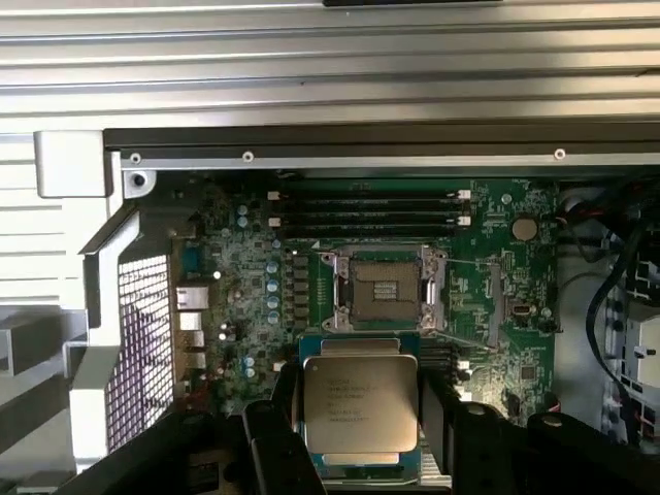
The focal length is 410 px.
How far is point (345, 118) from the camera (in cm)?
35.4
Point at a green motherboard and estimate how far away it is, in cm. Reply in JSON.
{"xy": [299, 257], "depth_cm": 33.0}
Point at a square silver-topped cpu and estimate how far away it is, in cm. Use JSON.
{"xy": [361, 397], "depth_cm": 13.5}
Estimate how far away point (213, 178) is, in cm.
32.3
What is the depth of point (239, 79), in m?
0.352
